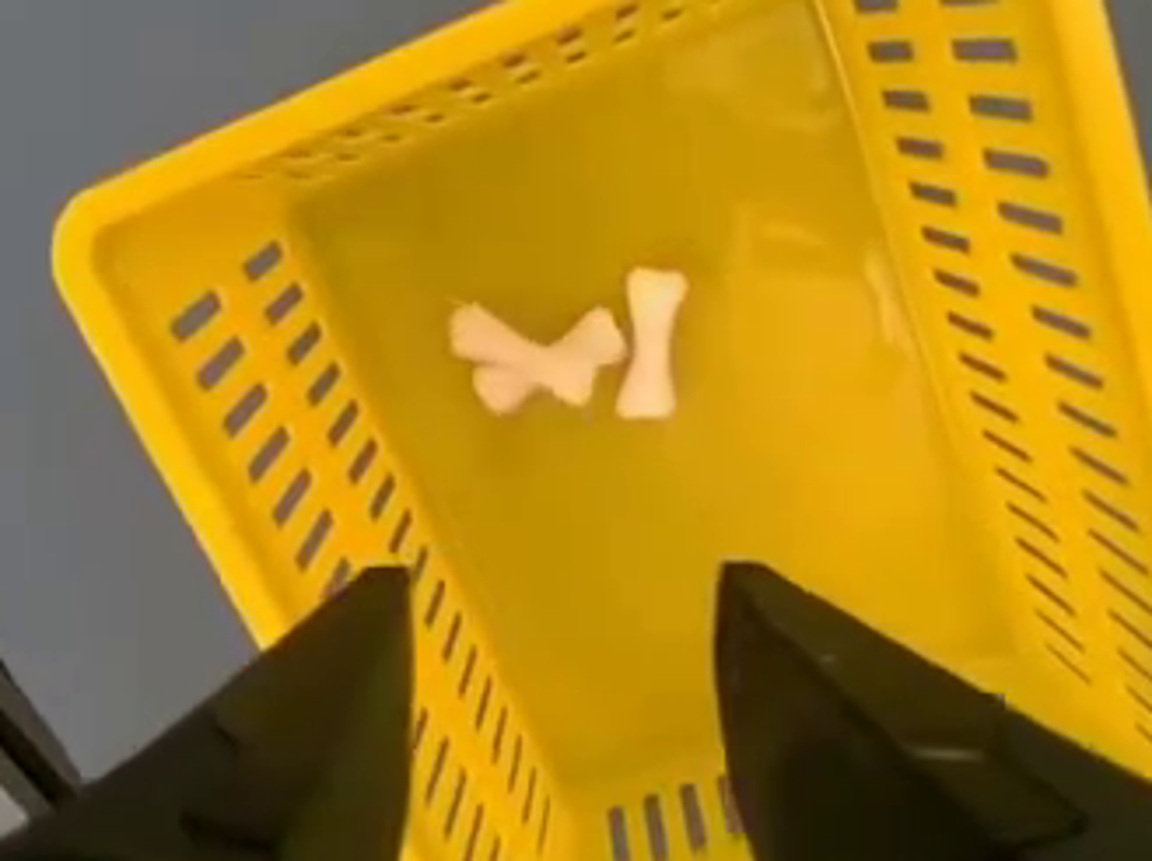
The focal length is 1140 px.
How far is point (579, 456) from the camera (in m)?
0.197
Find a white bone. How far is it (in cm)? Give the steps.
Pixel: (656, 285)
Edges: (646, 416), (659, 270)
Span in pixels = √((659 - 646)² + (416 - 270)²) = 147 px
Actual span ≈ 2.4 cm
Depth = focal length × actual span / span in pixels = 1140 × 2.4 / 147 = 18.6 cm
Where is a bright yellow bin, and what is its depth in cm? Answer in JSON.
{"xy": [796, 106], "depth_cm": 17.1}
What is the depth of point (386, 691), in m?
0.082
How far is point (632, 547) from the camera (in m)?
0.203
